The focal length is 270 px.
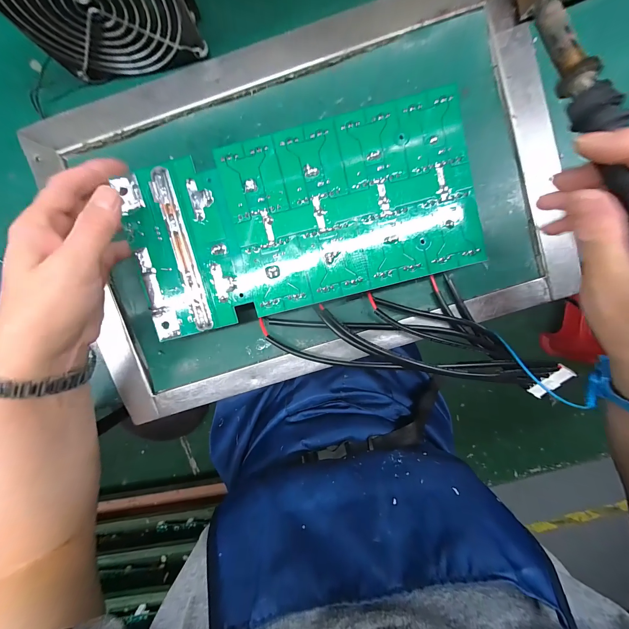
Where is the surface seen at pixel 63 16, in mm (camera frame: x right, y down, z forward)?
(-174, -207, 186)

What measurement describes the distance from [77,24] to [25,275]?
19.0 cm

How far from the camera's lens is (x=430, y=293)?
10.24 inches

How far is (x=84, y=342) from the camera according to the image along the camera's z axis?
196mm

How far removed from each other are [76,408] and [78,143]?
236 millimetres

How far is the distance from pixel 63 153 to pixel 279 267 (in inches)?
9.35

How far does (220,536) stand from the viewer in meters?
0.202

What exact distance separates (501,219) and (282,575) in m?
0.327

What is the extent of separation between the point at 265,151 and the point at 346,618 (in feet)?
0.967

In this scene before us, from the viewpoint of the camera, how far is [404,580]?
149 millimetres

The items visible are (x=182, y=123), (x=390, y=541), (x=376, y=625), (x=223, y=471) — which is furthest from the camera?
(x=223, y=471)

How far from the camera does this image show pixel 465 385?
1.059 meters

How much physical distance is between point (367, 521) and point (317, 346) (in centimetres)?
14.0

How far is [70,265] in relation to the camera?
16.1 centimetres

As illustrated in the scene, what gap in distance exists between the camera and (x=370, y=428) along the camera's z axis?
12.29 inches

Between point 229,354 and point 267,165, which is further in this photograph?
point 229,354

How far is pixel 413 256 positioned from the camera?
20.6 cm

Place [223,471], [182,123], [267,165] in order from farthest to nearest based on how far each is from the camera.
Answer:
[223,471] > [182,123] > [267,165]

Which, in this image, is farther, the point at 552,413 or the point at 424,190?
the point at 552,413

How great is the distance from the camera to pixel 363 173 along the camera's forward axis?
0.200m

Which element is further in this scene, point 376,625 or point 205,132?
point 205,132

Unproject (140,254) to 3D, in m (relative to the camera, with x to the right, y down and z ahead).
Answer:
(-0.133, -0.046, 0.206)

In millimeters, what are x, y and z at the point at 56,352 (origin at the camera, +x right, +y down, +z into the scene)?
(-167, 24, 174)
